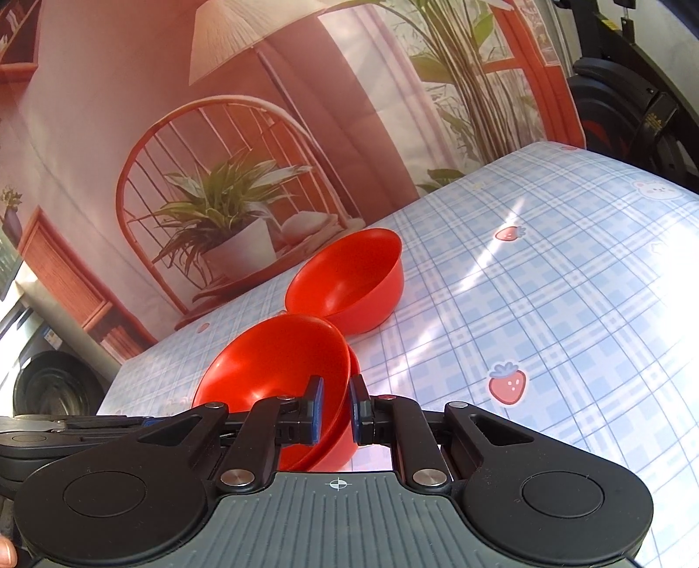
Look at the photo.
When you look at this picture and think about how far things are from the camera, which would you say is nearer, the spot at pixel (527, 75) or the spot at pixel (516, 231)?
spot at pixel (516, 231)
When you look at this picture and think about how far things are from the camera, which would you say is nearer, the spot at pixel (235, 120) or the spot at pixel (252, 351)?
spot at pixel (252, 351)
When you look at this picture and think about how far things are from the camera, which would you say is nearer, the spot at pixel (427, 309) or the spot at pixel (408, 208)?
spot at pixel (427, 309)
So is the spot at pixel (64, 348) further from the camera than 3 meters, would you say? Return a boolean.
false
